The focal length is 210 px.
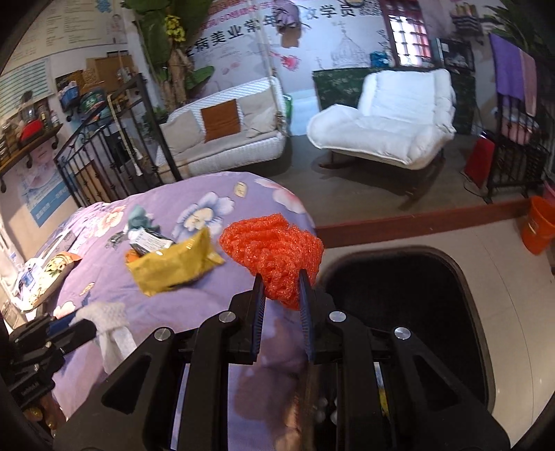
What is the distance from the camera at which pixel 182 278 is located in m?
0.254

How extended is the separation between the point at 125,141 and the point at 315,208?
1.127m

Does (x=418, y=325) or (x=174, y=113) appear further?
(x=174, y=113)

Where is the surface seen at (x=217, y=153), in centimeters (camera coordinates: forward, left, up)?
(138.3, 44.6, 49.2)

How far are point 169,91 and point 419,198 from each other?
254.0 centimetres

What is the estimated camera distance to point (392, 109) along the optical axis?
1.255m

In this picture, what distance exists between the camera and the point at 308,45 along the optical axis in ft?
5.753

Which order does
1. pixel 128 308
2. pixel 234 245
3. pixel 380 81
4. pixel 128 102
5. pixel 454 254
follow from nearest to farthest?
pixel 234 245
pixel 128 308
pixel 454 254
pixel 380 81
pixel 128 102

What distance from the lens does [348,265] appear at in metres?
0.278

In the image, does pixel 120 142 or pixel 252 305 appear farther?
pixel 120 142

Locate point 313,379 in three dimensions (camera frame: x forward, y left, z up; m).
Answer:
(0.168, -0.031, -0.152)

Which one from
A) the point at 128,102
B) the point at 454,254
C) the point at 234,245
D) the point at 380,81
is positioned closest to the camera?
the point at 234,245

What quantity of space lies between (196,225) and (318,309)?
0.337m

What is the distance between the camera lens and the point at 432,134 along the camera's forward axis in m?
0.714

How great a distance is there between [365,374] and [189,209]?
0.441 metres

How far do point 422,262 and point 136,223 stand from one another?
1.630ft

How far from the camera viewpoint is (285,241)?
0.491 ft

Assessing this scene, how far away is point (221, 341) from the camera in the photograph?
2.56 inches

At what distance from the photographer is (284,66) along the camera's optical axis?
1.949 metres

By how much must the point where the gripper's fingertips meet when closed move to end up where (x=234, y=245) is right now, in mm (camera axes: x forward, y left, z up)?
(18, 34, 22)

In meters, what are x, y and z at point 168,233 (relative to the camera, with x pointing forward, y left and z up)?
(0.387, 0.228, -0.019)

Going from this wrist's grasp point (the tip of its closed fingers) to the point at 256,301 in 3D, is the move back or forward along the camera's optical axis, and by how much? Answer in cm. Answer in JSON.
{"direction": "back", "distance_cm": 3.9}

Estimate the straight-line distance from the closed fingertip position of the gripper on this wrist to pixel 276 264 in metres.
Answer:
0.012

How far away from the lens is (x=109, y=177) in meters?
1.030

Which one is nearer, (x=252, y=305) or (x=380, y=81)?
(x=252, y=305)

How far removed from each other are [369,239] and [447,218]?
0.477m

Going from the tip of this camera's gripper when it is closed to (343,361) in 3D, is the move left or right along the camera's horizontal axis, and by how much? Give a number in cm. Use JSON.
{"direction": "right", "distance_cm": 1.9}
